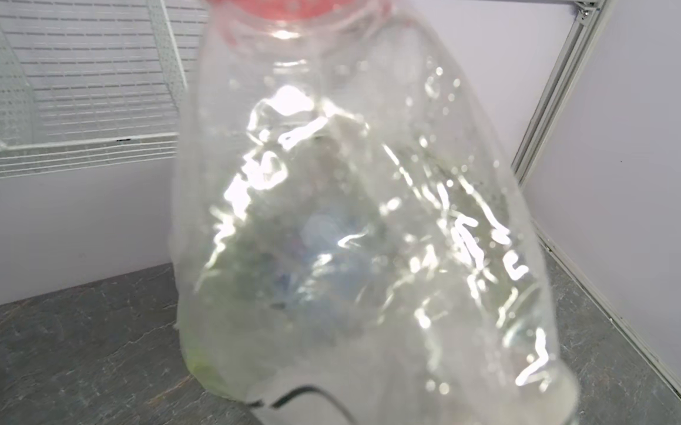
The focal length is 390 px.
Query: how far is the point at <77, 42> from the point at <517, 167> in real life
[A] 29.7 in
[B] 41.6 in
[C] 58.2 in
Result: [A] 29.7 in
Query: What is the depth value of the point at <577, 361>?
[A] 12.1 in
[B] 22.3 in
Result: [B] 22.3 in
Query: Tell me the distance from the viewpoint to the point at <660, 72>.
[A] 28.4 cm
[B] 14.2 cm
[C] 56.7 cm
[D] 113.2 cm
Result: [C] 56.7 cm
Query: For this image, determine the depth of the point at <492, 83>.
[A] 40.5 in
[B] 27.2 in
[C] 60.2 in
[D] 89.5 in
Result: [B] 27.2 in
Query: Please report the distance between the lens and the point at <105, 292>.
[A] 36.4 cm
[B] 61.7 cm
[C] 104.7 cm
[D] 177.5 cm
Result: [B] 61.7 cm
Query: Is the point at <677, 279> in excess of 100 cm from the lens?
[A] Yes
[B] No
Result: [B] No
